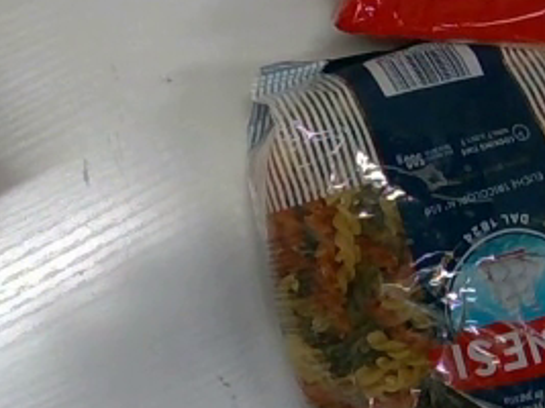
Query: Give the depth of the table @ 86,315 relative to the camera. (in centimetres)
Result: 31.7
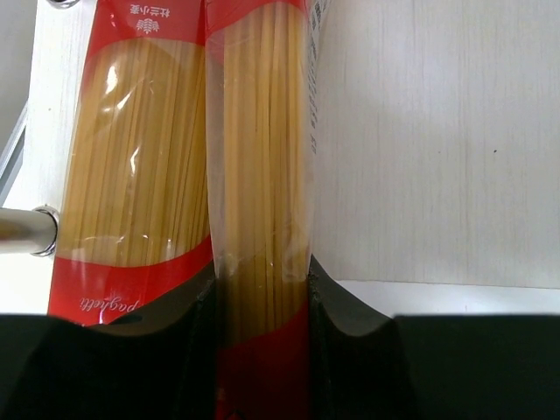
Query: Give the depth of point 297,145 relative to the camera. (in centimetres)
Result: 10.8
